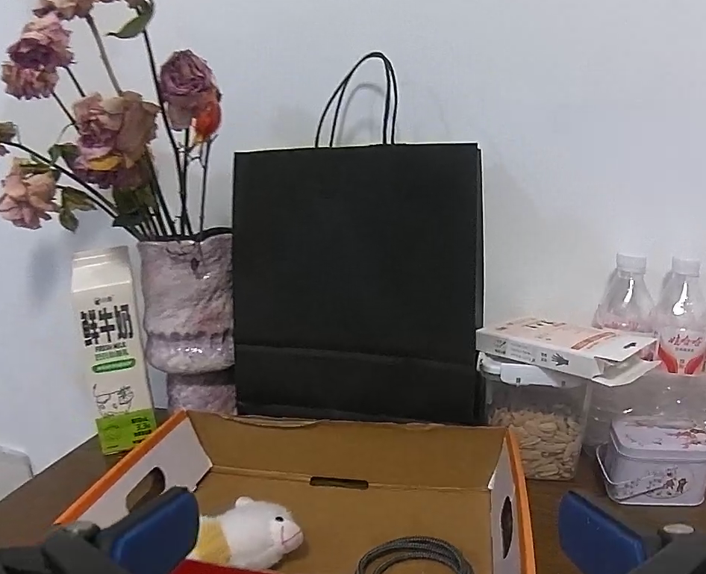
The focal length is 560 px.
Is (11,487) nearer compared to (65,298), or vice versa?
(65,298)

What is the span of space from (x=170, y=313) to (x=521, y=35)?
18.69 inches

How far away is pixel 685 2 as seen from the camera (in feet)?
1.532

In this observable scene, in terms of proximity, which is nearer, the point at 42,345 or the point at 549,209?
the point at 549,209

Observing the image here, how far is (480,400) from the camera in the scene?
50.7cm

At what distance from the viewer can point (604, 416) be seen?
0.512m

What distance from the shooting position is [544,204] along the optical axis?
560 mm

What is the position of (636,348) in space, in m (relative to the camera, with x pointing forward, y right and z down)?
(0.439, 0.248, 0.049)

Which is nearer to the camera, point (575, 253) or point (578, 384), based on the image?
point (578, 384)

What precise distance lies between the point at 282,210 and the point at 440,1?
292 mm

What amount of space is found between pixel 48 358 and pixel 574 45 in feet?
2.854

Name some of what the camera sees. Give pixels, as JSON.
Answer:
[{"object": "cardboard box", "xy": [510, 497]}]

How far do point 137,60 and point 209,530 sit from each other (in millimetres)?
607

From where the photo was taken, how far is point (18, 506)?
46.5 cm

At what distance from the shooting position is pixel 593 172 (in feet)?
1.764

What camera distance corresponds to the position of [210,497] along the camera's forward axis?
49.2cm

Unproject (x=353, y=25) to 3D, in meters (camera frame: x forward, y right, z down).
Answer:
(0.583, -0.003, -0.299)

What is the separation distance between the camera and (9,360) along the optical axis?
850 millimetres
